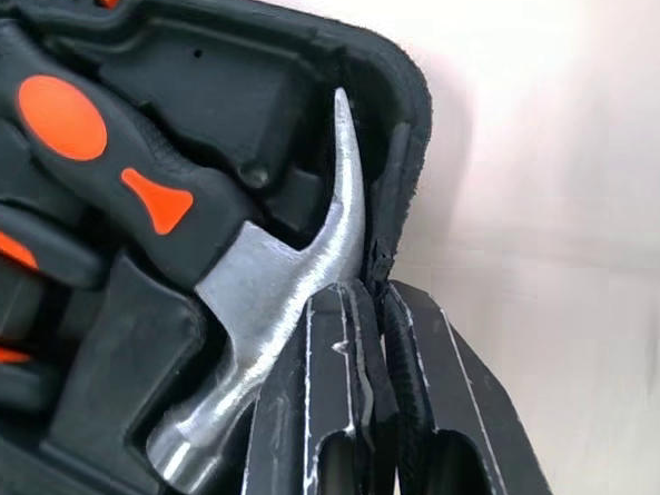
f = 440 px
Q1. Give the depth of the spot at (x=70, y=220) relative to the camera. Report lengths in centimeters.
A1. ~11.7 cm

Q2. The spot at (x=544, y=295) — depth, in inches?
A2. ~4.7 in

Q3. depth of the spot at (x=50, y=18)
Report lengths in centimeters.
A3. ~11.8 cm

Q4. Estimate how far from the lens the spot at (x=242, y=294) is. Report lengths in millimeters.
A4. ~101 mm

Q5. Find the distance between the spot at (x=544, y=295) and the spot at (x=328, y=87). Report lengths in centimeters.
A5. ~7.9 cm

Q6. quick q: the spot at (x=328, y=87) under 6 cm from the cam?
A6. No

